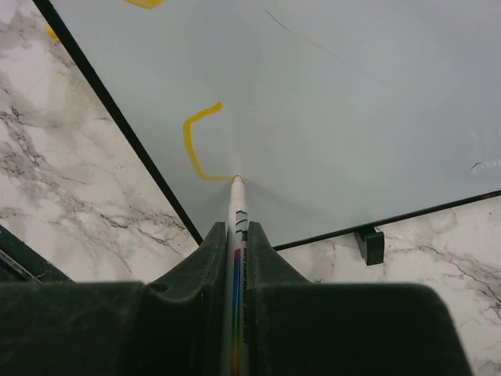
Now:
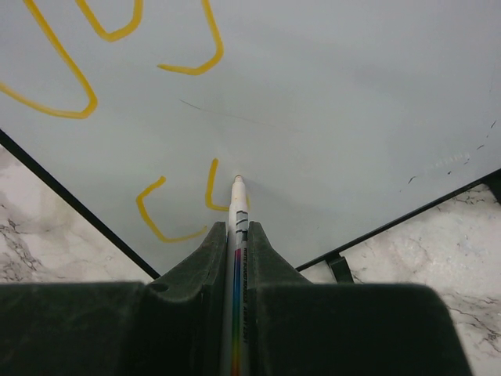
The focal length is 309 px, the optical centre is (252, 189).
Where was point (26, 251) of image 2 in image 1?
[29, 144]
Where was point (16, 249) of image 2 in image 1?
[18, 140]
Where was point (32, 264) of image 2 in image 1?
[35, 159]
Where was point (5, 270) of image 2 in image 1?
[5, 161]
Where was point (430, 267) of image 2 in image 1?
[455, 231]
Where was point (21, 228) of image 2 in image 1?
[25, 119]
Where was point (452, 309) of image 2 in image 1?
[467, 274]
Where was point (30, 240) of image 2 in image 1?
[35, 134]
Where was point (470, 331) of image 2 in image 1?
[479, 298]
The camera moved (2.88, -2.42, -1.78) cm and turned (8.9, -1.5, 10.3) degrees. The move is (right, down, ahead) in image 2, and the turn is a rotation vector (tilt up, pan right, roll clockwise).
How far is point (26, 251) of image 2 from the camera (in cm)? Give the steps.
Match in image 1: (29, 144)
Lens distortion: small
With the camera's turn undone = (29, 144) rotated by (-8.9, 1.5, -10.3) degrees = (41, 231)
Disparity in y = 231 − 251 = -20 px
Pixels from centre = 231 − 189 = 42 px
Depth = (focal length × move down − pixels from centre × move ahead) ÷ disparity = (309 × (-2.42) − 42 × (-1.78)) ÷ (-20) = (-747.78 − (-74.76)) ÷ (-20) = -673.02 ÷ (-20) = 33.7 cm
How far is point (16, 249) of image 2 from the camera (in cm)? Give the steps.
Match in image 1: (18, 140)
Lens distortion: small
With the camera's turn undone = (18, 140) rotated by (-8.9, 1.5, -10.3) degrees = (30, 229)
Disparity in y = 229 − 249 = -20 px
Pixels from centre = 229 − 189 = 40 px
Depth = (focal length × move down − pixels from centre × move ahead) ÷ disparity = (309 × (-2.42) − 40 × (-1.78)) ÷ (-20) = (-747.78 − (-71.2)) ÷ (-20) = -676.58 ÷ (-20) = 33.8 cm
